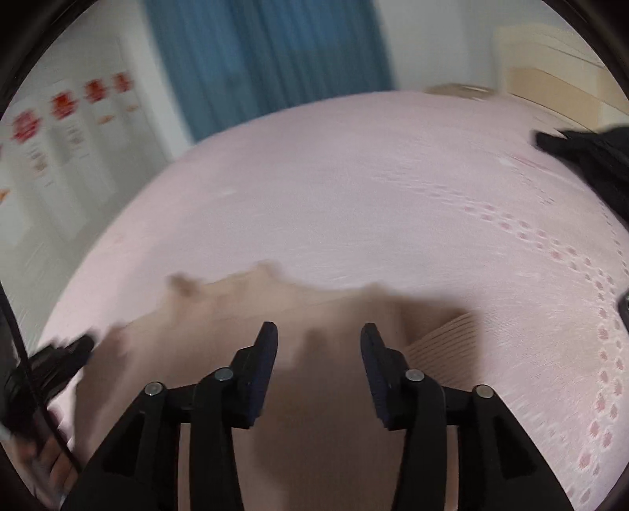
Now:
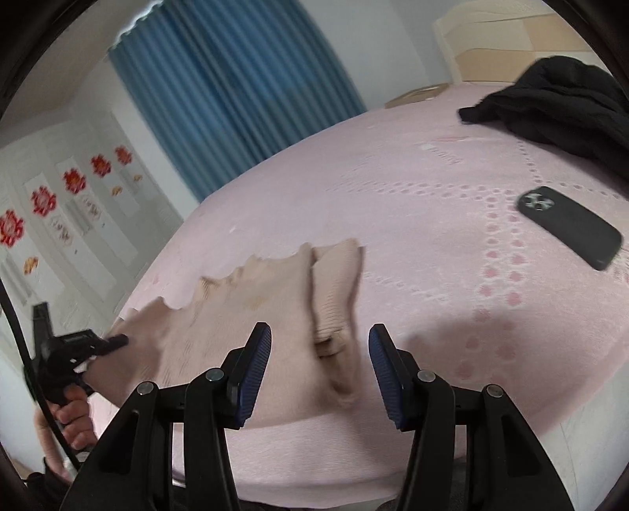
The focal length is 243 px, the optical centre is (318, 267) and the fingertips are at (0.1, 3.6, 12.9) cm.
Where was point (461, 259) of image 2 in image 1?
[583, 379]
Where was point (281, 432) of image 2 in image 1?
out of view
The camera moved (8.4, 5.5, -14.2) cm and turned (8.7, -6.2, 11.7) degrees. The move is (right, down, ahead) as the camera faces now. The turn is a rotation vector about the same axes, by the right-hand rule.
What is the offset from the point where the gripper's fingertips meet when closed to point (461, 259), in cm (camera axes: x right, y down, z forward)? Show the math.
Same point in image 1: (583, 379)
Lens distortion: too large to triangulate
Estimated depth ≈ 18.3 cm
Right of the camera ≈ 12.3 cm
Down from the camera ≈ -0.7 cm
From the fingertips = (right, down, depth) - fingertips = (12.3, -0.7, 18.3) - (0.1, 3.6, 12.9) = (12.2, -4.3, 5.4) cm
Between the fingers? no
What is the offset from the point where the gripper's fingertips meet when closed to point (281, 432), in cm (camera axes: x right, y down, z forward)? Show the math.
Same point in image 1: out of view, so can't triangulate
Estimated depth ≈ 14.6 cm
Right of the camera ≈ -2.7 cm
Down from the camera ≈ 12.1 cm
From the fingertips = (right, down, depth) - fingertips = (-2.7, 12.1, 14.6) - (0.1, 3.6, 12.9) = (-2.8, 8.5, 1.7) cm
Between the fingers? no
